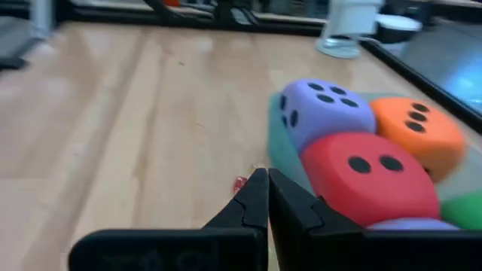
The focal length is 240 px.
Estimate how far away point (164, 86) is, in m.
0.383
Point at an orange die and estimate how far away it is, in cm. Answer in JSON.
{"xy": [412, 123], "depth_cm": 22.3}
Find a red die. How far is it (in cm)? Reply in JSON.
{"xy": [372, 181], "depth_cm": 16.0}
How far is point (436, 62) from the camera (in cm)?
294.9
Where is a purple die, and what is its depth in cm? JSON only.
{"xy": [325, 110], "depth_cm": 21.3}
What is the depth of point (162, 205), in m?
0.225
